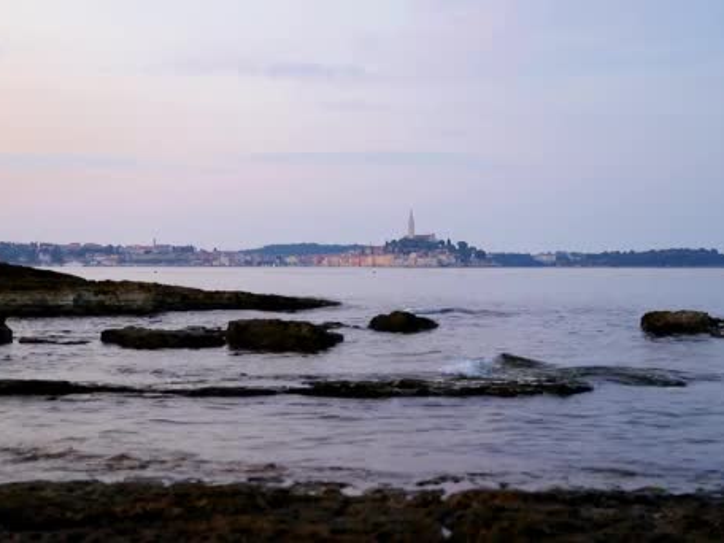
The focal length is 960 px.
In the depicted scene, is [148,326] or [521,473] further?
[148,326]

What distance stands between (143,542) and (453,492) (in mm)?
4292

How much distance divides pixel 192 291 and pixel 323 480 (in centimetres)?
5919

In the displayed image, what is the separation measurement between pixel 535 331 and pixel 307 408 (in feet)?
109

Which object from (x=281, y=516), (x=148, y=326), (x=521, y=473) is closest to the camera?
(x=281, y=516)

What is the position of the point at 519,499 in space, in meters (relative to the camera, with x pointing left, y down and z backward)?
(-1.76, 2.54, -10.72)

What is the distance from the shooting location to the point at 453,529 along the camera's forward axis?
932cm

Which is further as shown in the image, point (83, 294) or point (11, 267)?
point (11, 267)

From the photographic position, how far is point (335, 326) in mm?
48576

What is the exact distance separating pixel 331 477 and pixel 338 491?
4.36ft

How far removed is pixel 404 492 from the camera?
1130 centimetres

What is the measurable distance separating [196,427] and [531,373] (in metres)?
11.9

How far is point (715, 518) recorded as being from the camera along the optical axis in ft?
32.7

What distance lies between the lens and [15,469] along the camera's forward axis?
13.1 m

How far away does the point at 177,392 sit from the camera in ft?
72.2

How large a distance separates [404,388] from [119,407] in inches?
263

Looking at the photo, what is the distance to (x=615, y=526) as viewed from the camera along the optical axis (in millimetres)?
9498

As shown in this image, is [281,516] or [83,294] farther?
[83,294]

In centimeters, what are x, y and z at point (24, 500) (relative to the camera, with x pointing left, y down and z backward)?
(361, 246, -1016)

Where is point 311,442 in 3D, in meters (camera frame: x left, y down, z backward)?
(0.83, 2.83, -15.84)

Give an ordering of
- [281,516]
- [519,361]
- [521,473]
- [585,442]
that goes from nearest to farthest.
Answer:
[281,516]
[521,473]
[585,442]
[519,361]

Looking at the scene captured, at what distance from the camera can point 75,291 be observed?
202 ft

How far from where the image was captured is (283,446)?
15.4 metres
